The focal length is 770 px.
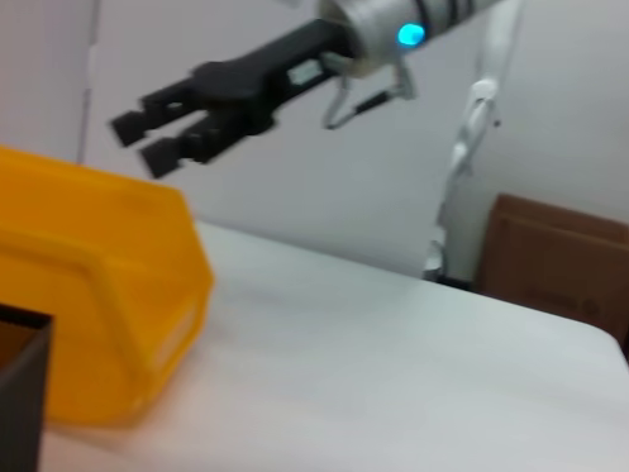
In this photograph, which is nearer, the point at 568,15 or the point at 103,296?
the point at 103,296

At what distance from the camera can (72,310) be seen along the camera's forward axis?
42.3 cm

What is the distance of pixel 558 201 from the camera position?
292.7cm

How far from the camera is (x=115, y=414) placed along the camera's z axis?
446mm

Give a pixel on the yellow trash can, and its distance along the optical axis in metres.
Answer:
(72,287), 0.418 metres

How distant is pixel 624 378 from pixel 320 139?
37.5 centimetres

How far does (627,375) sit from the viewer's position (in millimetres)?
692

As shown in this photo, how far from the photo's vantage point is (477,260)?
3.029 meters

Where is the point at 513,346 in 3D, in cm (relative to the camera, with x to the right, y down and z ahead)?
(17.9, 9.9, 70.0)

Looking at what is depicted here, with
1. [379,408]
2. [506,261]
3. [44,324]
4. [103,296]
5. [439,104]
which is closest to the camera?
[44,324]

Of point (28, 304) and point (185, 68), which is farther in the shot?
point (185, 68)

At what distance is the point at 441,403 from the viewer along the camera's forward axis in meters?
0.574

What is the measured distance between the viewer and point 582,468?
0.528 m

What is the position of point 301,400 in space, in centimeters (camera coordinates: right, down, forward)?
(-0.9, 11.4, 53.7)

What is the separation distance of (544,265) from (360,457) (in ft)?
7.319

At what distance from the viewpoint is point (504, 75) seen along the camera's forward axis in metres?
2.252

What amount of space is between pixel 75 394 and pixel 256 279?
305 mm

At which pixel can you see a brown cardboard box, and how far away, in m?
[565, 273], 2.569 m

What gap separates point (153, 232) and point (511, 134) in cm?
252.1
